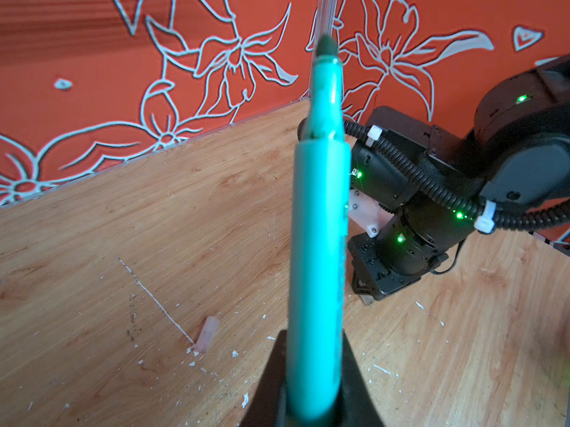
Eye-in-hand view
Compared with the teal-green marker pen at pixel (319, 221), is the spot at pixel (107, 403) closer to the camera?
No.
